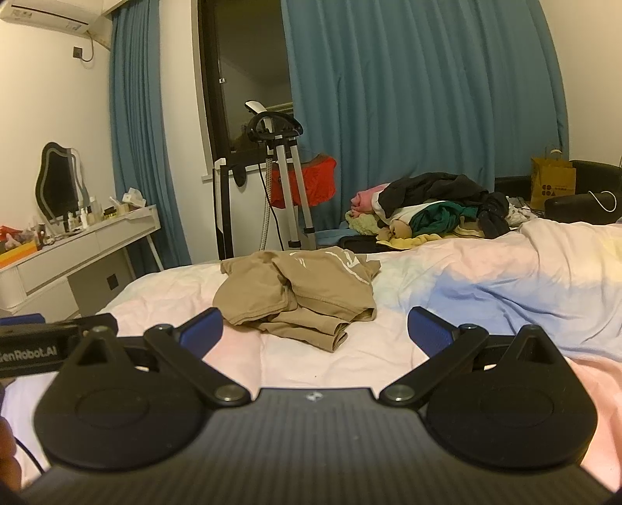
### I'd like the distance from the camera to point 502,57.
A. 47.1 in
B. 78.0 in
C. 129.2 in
A.

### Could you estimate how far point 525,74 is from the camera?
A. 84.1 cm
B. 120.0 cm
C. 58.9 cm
B.

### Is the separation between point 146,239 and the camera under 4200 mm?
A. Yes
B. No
A.

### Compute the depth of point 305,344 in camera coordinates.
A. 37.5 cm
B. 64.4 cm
A.

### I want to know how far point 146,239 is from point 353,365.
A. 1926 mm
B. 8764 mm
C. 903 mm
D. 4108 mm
A.

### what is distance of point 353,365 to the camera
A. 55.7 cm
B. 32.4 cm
B.

